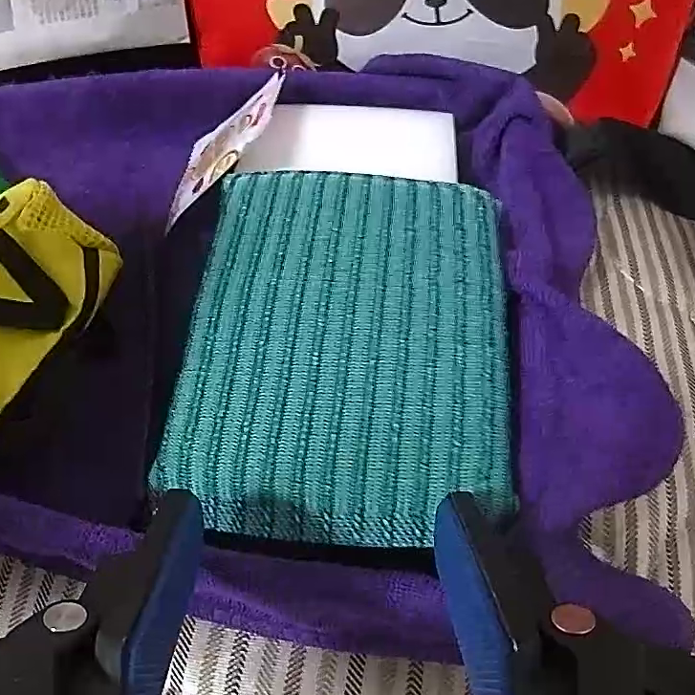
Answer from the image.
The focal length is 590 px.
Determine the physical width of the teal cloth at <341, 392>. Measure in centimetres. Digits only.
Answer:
8.4
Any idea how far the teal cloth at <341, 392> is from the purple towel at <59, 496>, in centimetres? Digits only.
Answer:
9.9
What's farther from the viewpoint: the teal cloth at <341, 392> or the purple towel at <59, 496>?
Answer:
purple towel
